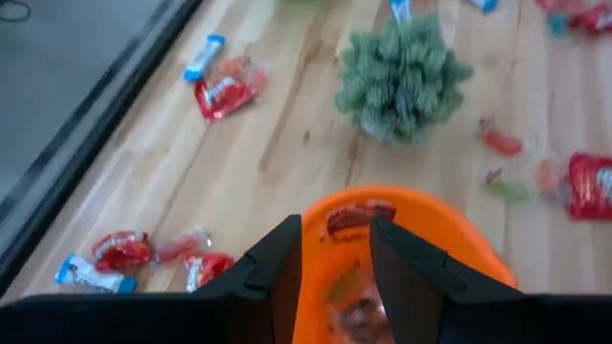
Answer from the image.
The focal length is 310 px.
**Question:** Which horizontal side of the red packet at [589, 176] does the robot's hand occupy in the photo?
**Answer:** left

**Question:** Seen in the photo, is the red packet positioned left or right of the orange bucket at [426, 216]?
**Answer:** right

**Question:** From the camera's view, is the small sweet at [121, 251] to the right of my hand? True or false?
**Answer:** False.

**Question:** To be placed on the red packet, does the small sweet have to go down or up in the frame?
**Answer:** up

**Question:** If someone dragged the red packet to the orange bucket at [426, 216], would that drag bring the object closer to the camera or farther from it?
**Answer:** closer

